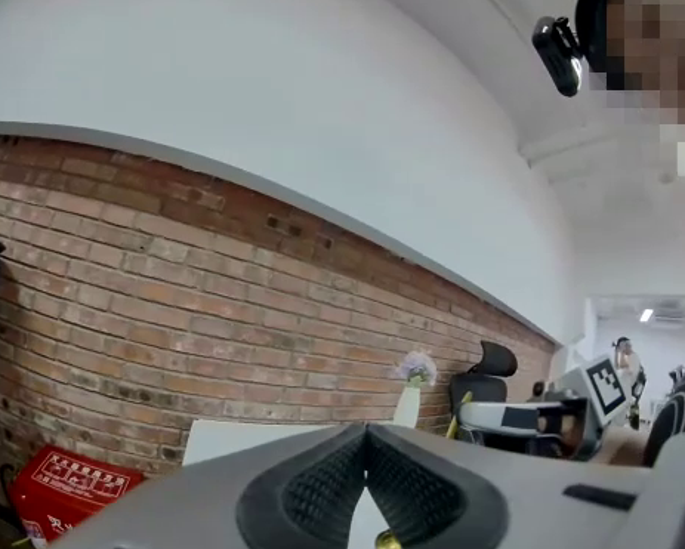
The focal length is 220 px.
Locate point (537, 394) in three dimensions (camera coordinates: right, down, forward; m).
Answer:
(0.232, 0.135, 0.182)

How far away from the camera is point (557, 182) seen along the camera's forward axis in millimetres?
1828

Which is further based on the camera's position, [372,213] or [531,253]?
[531,253]

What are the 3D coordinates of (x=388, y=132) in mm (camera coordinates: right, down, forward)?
(162, -546, 792)

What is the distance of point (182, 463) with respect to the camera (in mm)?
466

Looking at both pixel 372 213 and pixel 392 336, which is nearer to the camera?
pixel 372 213

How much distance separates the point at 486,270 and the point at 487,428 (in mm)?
1019

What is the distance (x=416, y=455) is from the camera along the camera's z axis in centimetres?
6.3

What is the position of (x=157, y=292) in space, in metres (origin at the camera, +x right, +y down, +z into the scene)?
(-0.520, 0.031, 0.542)

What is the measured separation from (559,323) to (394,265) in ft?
7.136

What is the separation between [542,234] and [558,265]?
58.9 centimetres

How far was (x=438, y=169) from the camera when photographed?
89.7 cm

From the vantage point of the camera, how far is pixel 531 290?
49.64 inches

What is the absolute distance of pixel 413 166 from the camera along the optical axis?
825 mm

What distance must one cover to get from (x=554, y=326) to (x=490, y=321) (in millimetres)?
1094

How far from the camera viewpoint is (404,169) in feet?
2.623

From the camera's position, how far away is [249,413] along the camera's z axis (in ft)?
1.937

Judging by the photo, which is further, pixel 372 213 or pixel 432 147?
pixel 432 147

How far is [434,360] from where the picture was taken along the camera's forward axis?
95.8cm

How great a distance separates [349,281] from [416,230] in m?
0.306

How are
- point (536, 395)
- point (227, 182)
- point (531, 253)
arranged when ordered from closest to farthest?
1. point (536, 395)
2. point (227, 182)
3. point (531, 253)

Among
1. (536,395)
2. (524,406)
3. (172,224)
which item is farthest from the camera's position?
(172,224)

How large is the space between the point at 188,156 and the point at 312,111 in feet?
1.283
